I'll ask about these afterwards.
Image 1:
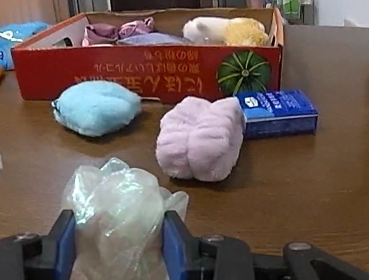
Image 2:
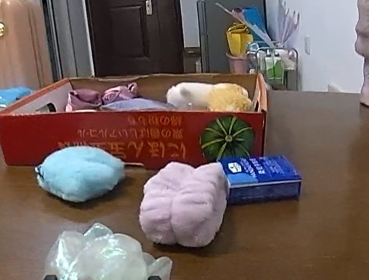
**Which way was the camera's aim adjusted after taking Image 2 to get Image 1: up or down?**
down

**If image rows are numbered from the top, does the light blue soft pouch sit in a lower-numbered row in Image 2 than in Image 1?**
no

